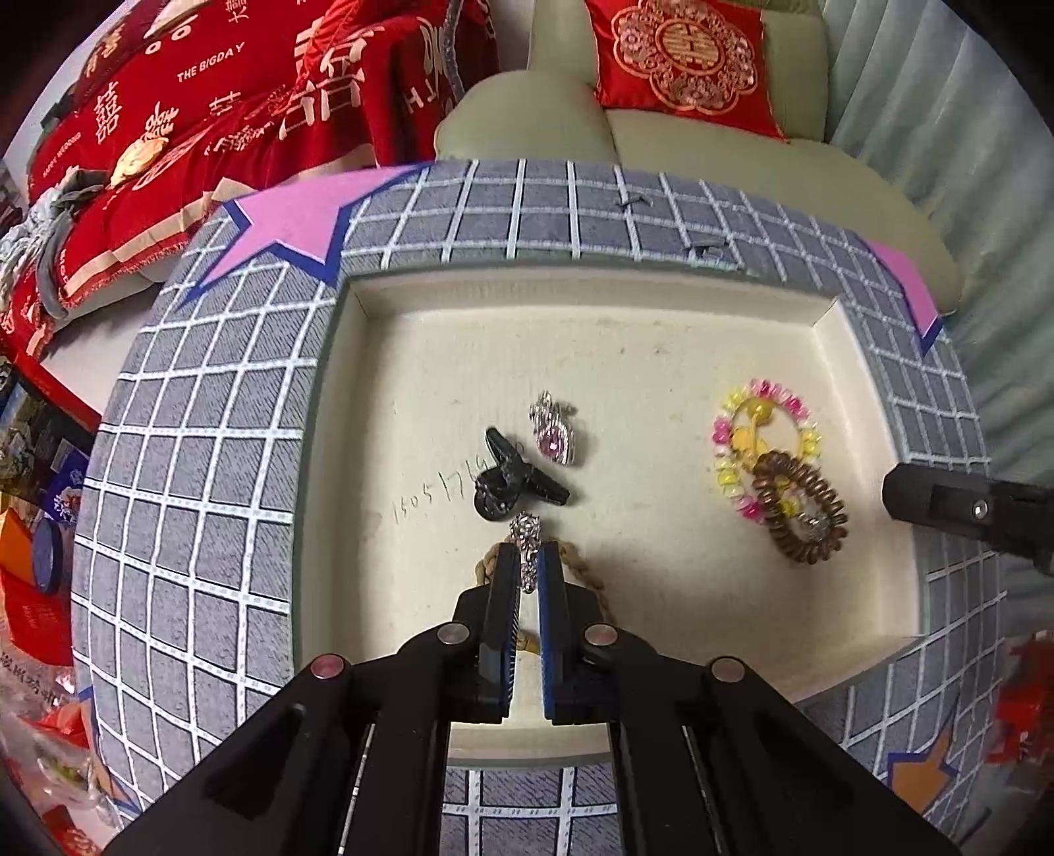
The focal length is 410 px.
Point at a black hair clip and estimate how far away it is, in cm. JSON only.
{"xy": [514, 475], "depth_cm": 15.6}
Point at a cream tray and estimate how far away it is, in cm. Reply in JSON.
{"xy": [659, 343], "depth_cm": 20.2}
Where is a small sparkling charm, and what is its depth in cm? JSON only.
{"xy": [526, 527], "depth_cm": 15.9}
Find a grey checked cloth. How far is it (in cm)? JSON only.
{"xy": [198, 461], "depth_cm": 17.3}
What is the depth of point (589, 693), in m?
0.068
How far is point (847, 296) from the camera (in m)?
0.237
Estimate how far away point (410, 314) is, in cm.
20.3
